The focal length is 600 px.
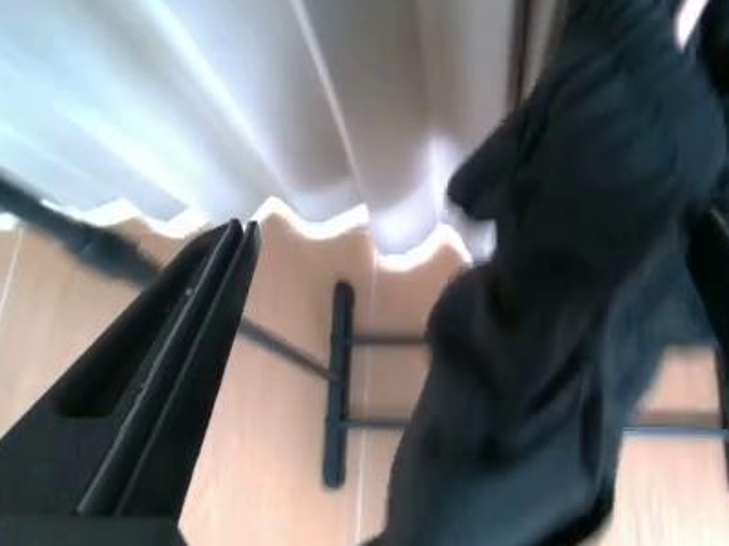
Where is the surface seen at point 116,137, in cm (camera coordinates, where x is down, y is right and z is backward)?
(-19.2, -34.8, -87.9)

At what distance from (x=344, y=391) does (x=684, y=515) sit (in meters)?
0.655

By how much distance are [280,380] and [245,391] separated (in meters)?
0.073

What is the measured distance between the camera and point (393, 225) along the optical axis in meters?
1.118

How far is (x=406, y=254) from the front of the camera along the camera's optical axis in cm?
122.7

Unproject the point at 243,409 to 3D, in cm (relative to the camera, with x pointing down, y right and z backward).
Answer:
(27.1, -23.4, -121.4)

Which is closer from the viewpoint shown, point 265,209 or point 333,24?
point 333,24

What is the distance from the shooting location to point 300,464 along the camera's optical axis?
1161mm

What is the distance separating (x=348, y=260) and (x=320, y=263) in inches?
2.29

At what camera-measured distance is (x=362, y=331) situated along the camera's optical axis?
3.915 feet

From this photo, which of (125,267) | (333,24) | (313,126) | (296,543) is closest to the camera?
(125,267)

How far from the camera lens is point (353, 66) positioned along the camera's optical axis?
65.8 cm

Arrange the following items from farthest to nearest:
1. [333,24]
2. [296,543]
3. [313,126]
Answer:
1. [296,543]
2. [313,126]
3. [333,24]

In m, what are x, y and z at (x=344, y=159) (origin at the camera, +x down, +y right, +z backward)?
(-0.174, -0.029, -0.919)

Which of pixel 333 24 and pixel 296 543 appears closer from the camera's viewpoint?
pixel 333 24

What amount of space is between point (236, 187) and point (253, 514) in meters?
0.613

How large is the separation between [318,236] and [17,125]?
0.579 metres

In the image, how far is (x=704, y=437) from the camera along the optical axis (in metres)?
1.018

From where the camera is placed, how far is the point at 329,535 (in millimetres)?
1117

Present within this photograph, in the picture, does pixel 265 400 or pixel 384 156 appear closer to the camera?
pixel 384 156

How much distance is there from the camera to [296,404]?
1.195 metres

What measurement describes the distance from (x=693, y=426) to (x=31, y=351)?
1.345 metres

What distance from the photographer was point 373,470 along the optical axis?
1.130 m
